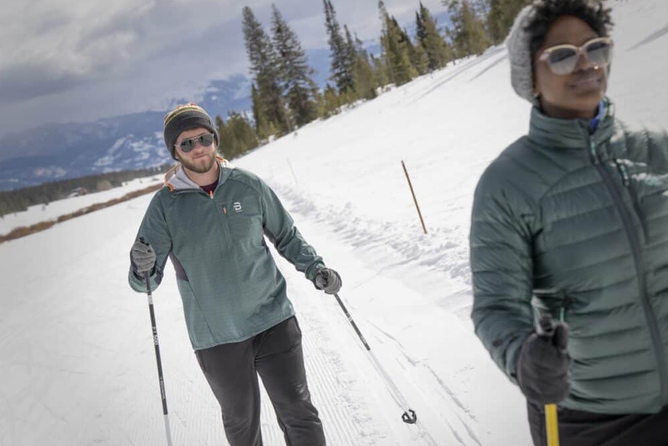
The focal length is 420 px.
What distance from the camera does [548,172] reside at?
1343 millimetres

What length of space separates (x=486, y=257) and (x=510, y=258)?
74 mm

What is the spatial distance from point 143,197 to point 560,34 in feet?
130

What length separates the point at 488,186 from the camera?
54.2 inches

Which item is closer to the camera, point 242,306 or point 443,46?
point 242,306

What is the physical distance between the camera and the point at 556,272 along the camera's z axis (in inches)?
52.3

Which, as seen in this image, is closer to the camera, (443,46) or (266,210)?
(266,210)

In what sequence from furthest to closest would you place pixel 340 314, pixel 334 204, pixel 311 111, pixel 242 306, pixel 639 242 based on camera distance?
pixel 311 111 → pixel 334 204 → pixel 340 314 → pixel 242 306 → pixel 639 242

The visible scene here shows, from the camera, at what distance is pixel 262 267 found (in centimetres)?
283

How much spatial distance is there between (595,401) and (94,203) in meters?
54.6

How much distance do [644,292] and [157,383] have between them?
5.12m

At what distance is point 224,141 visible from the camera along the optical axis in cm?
6121

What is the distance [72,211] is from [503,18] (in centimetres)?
4667

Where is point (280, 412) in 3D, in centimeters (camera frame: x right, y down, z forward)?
(-35, 124, 277)

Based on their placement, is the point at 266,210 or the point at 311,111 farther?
the point at 311,111

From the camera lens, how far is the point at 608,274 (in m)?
1.29

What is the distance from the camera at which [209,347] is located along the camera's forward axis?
2720 millimetres

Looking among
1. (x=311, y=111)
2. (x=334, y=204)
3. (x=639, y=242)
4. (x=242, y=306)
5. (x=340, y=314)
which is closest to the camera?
(x=639, y=242)

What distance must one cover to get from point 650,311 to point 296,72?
173 feet

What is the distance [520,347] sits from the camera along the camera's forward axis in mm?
1206

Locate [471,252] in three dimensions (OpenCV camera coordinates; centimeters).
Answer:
(47, 10, 144)

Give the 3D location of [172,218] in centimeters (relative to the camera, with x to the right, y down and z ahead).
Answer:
(-103, -3, 270)

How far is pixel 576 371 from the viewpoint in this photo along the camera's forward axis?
141 cm
